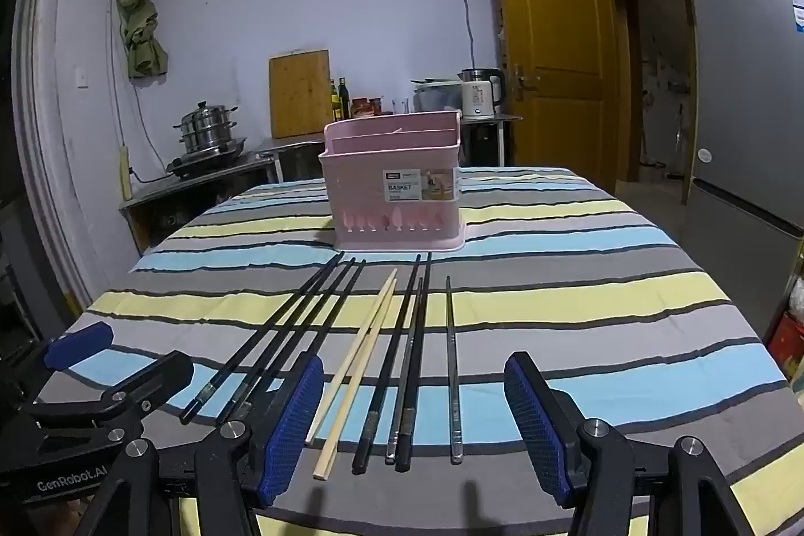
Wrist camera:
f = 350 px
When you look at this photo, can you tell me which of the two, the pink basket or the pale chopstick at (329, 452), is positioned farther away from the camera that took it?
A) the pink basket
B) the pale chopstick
A)
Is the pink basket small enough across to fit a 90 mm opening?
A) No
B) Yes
A)
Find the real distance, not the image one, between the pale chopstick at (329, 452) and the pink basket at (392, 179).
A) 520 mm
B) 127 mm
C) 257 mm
C)
